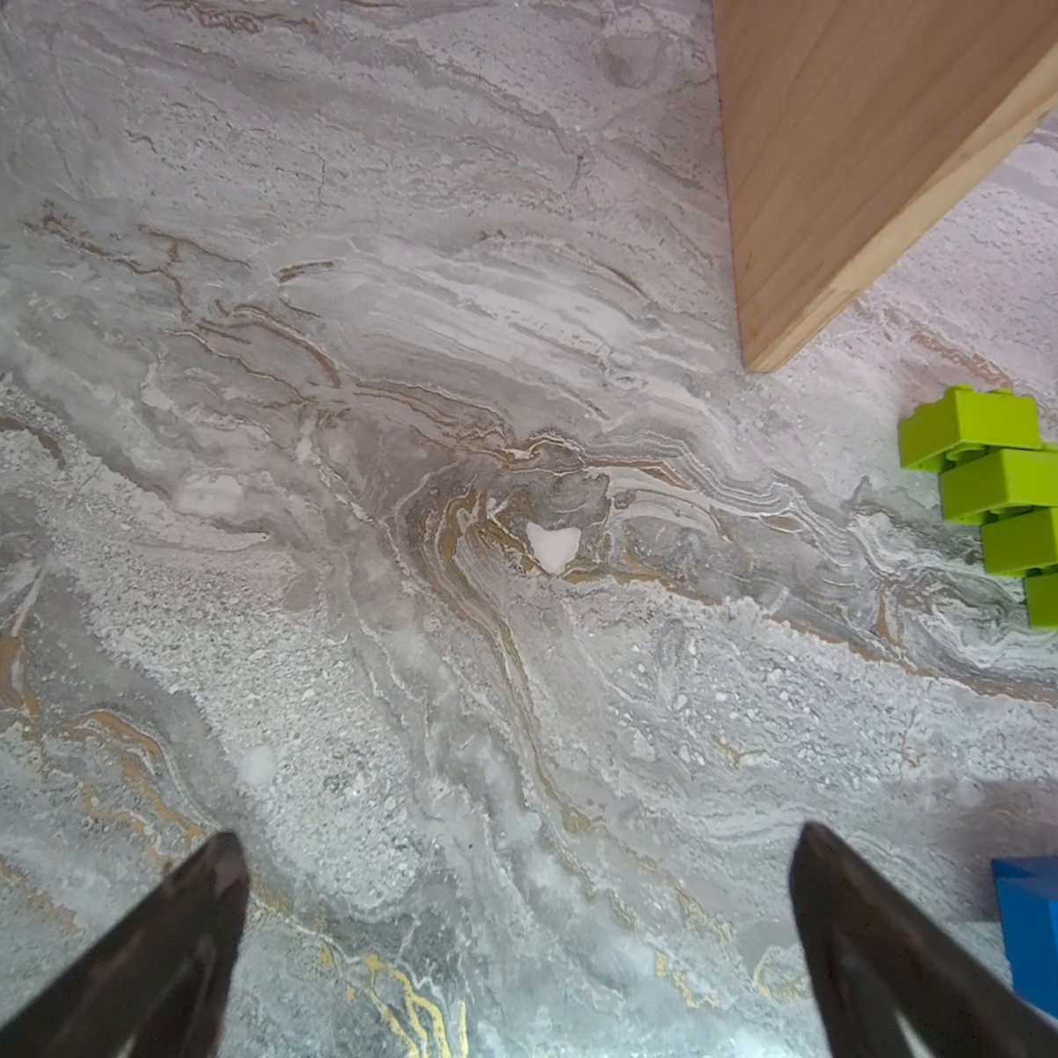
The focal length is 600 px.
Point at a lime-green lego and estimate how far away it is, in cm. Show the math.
Position in the image: (965, 424)
Edges: (957, 385), (974, 457)
Apparent size = sqrt((974 - 957)^2 + (457 - 385)^2) = 74 px
Real size: about 2.6 cm
Depth = focal length * real size / apparent size = 600 * 2.6 / 74 = 21.1 cm
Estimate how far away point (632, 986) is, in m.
0.199
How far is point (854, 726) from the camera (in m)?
0.223
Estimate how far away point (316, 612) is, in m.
0.216
